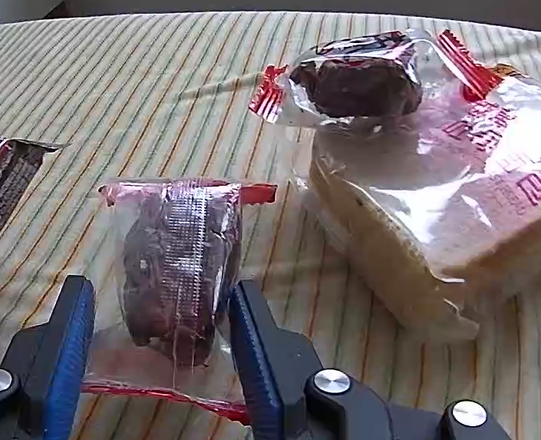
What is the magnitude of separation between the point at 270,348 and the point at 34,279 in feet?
0.373

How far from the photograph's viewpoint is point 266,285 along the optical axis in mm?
162

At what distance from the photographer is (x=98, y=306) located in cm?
10.8

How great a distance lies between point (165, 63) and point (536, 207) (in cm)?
21.5

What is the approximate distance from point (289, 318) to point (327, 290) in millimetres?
17

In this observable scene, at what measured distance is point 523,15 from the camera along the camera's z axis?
24.69 inches

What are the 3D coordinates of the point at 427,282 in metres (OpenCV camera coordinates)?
(0.044, 0.017, 0.125)

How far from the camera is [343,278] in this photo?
16.3 centimetres

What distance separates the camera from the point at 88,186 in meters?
0.195

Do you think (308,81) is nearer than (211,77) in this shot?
Yes

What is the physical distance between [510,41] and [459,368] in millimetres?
229

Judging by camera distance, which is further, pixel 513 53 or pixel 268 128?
pixel 513 53

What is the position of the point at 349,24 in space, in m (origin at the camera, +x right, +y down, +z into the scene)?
(0.056, -0.124, 0.287)

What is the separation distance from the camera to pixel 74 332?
0.088 m

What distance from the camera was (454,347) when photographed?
142 millimetres

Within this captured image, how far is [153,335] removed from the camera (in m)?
0.096

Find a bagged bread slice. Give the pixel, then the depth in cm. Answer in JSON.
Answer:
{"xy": [461, 208], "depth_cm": 13.6}

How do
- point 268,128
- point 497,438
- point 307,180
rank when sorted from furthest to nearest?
point 268,128 → point 307,180 → point 497,438
